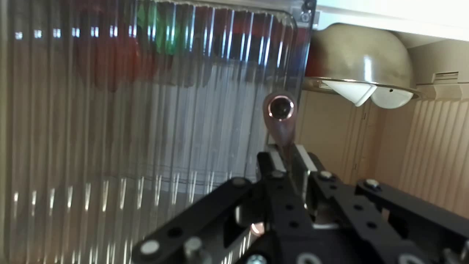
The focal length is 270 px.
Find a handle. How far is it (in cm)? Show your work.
Pixel: (281, 128)
Endpoints: (266, 127), (295, 130)
Size in the image = sqrt((295 - 266)^2 + (130 - 127)^2) = 29 px
Physical size: about 1.8 cm
Distance from the camera = focal length * physical size / size in the image = 270 * 1.8 / 29 = 16.8 cm
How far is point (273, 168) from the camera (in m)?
0.142
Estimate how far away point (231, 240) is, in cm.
11.7
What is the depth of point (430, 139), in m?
0.337
